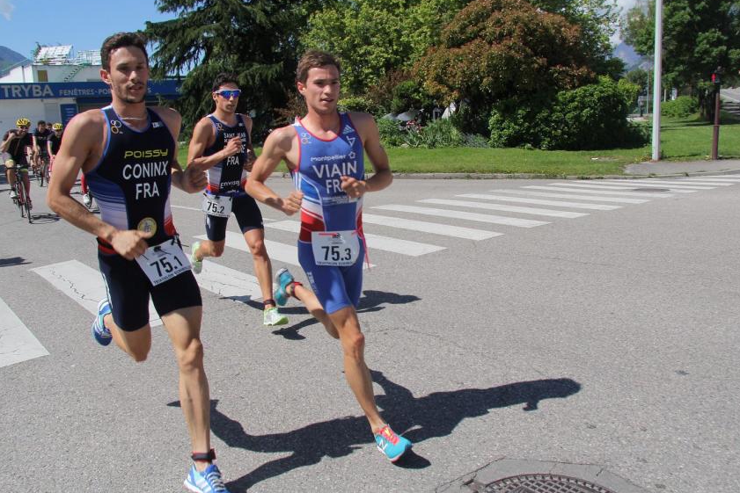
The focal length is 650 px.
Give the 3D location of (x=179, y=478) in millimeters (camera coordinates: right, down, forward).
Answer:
(-965, 1173, 3292)

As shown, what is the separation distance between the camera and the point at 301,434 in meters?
3.69

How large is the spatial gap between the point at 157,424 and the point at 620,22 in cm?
3954

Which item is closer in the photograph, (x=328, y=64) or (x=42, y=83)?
(x=328, y=64)

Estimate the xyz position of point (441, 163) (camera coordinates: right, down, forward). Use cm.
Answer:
(232, -273, 2144)

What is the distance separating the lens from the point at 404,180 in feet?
62.0

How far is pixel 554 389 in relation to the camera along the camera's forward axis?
164 inches

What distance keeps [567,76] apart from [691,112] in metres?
43.9

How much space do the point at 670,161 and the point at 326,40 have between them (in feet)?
73.2

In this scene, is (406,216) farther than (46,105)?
No

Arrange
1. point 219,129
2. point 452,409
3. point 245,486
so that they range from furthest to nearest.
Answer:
1. point 219,129
2. point 452,409
3. point 245,486

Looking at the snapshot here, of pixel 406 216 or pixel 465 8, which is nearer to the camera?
pixel 406 216

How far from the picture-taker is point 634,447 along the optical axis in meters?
3.43

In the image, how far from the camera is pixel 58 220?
13.2 metres

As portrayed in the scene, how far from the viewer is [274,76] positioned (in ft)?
124

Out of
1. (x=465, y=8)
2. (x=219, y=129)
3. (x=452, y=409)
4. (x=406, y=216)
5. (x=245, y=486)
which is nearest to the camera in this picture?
(x=245, y=486)

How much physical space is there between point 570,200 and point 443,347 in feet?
28.6

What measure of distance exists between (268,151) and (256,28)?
38072 mm

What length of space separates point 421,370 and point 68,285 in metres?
4.83

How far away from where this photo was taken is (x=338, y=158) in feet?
12.0

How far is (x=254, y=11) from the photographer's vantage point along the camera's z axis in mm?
37437

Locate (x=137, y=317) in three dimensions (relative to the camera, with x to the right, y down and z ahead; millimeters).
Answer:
(-1263, 387, 3526)

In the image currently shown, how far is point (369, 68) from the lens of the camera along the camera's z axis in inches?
1416
